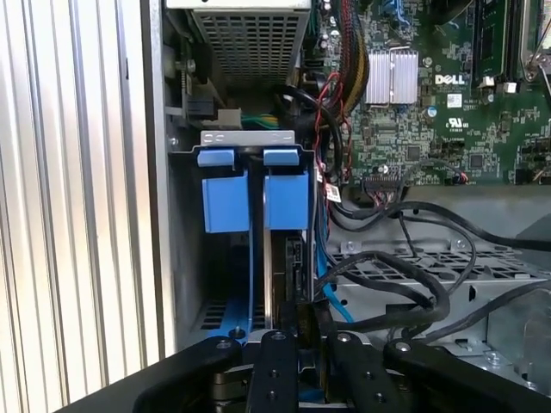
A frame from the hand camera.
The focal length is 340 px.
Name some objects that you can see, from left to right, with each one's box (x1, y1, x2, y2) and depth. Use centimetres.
1. silver heat sink: [166, 0, 311, 87]; 18.1 cm
2. multicolored wire bundle: [241, 114, 279, 130]; 23.2 cm
3. black cable: [274, 85, 343, 177]; 22.2 cm
4. blue cable: [316, 211, 354, 323]; 22.8 cm
5. green motherboard: [350, 0, 551, 185]; 30.3 cm
6. silver heat sink: [365, 48, 418, 105]; 28.5 cm
7. black cable: [396, 158, 464, 202]; 30.2 cm
8. black cable: [420, 280, 551, 344]; 21.2 cm

